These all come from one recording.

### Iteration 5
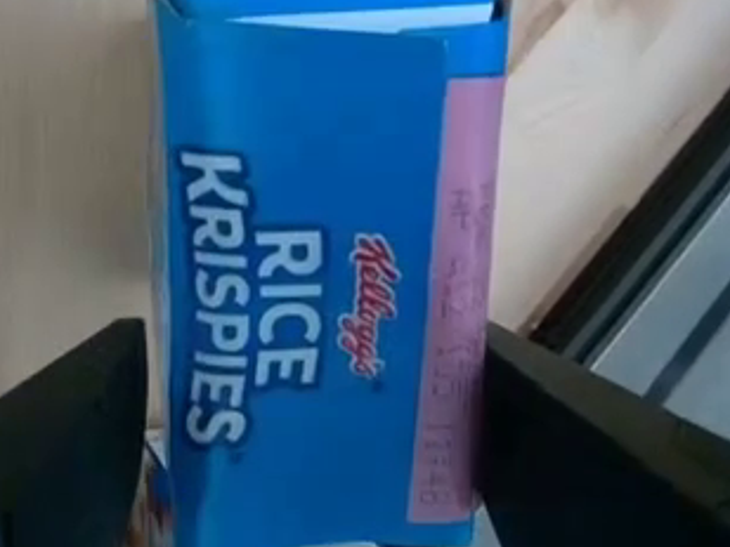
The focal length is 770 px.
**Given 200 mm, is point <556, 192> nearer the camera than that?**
No

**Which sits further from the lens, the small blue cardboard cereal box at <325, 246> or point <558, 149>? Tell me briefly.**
That's point <558, 149>.

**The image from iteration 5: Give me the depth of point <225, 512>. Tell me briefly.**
The depth is 91 mm.

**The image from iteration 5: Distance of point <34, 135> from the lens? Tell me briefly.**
Around 167 mm.


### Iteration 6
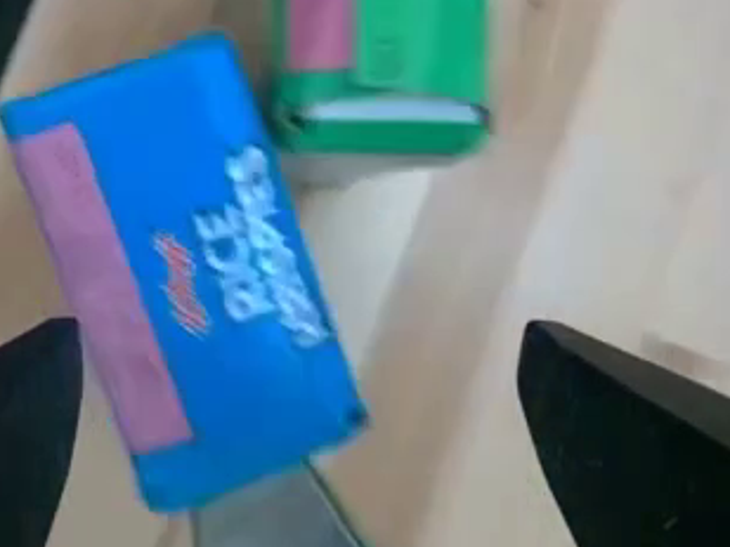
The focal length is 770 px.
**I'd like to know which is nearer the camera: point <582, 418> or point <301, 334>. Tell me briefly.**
Should be point <582, 418>.


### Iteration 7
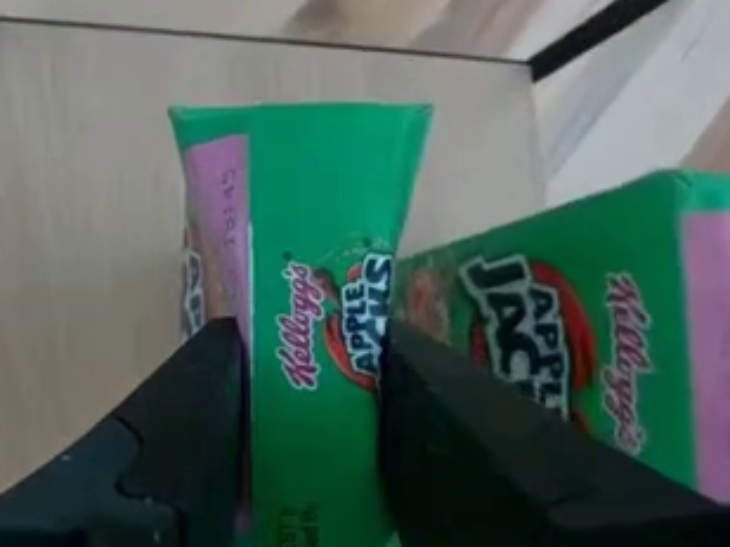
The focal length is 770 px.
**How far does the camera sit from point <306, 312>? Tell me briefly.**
Point <306, 312> sits about 96 mm away.

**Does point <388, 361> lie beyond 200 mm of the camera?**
No

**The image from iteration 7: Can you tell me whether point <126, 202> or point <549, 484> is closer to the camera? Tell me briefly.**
Point <549, 484> is closer.

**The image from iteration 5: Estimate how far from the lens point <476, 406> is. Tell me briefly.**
Approximately 98 mm.

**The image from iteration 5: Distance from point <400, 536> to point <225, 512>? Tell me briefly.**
About 22 mm, straight-line.

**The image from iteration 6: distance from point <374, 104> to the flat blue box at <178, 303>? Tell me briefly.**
46 mm

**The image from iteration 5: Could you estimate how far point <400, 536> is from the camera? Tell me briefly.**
Looks like 99 mm.

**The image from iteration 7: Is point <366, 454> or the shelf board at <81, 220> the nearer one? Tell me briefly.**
Point <366, 454> is closer.

